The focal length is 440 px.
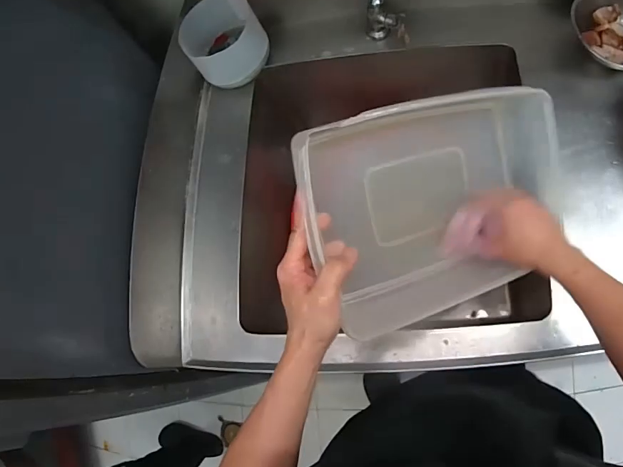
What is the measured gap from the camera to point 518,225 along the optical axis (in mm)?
512

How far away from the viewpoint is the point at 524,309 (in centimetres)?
86.9

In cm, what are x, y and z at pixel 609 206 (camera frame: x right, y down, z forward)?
(48.0, -4.2, 59.5)

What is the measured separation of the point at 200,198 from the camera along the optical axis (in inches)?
32.33

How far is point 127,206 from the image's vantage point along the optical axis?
64.8cm

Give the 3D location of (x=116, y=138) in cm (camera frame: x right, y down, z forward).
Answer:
(-32.2, -14.4, 64.6)

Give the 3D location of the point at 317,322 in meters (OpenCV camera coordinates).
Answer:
(0.004, 0.089, 0.434)

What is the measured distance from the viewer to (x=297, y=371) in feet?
1.466

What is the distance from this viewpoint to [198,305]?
0.756 m

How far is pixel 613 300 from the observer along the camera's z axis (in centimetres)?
39.2

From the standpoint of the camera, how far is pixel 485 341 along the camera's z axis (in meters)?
0.608

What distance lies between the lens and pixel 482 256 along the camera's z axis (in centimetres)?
54.5
